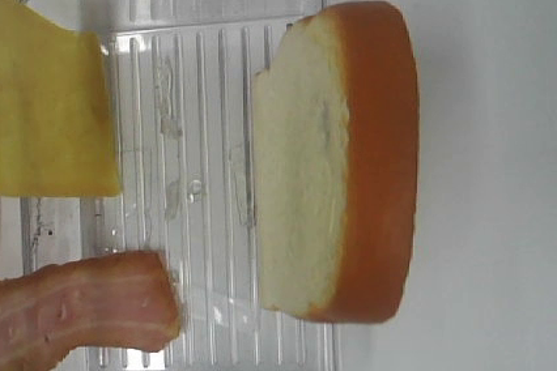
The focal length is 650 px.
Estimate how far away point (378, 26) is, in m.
0.185
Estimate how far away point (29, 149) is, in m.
0.275
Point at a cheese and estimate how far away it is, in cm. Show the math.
Position in the image: (52, 143)
Edge pixels: (43, 17), (57, 196)
Size in pixels = sqrt((57 - 43)^2 + (196 - 17)^2) = 180 px
Real size ≈ 7.9 cm
Depth = focal length * real size / size in pixels = 650 * 7.9 / 180 = 28.5 cm
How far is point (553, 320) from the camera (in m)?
0.296
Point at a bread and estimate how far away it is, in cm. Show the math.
Position in the image: (336, 103)
Edge pixels: (336, 5), (336, 322)
Size in pixels = 322 - 5 = 317 px
Real size ≈ 9.4 cm
Depth = focal length * real size / size in pixels = 650 * 9.4 / 317 = 19.3 cm
